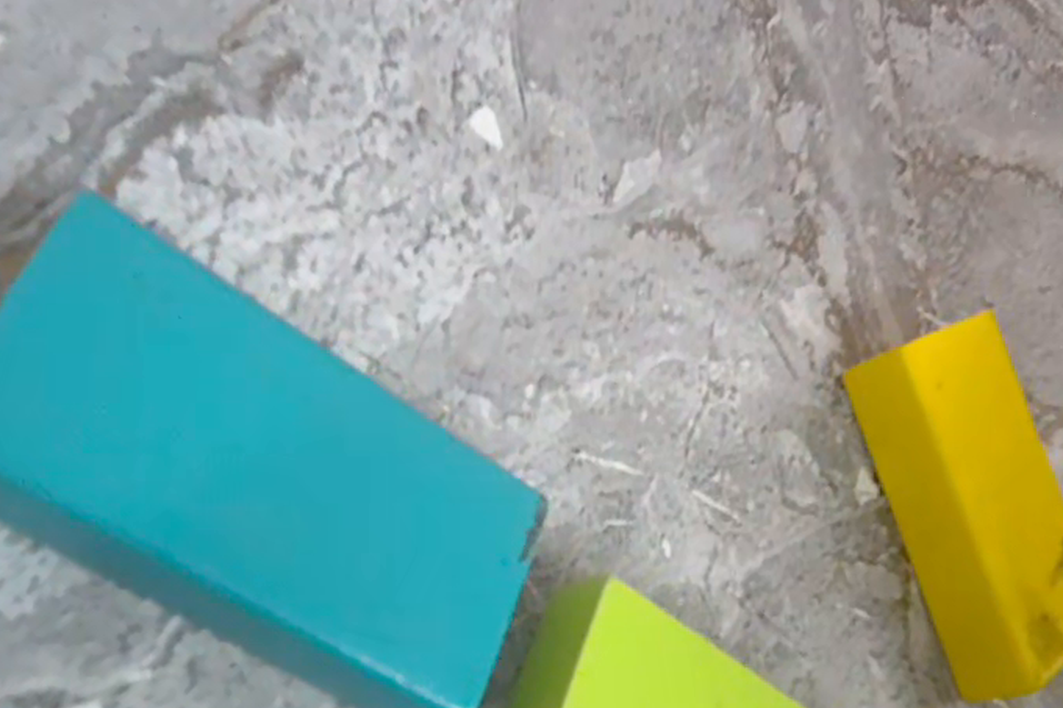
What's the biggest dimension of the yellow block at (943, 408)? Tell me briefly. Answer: About 5.8cm.
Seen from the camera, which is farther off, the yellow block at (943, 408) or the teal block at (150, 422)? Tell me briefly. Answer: The yellow block.
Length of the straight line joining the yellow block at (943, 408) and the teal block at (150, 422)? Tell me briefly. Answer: Close to 12.5cm.
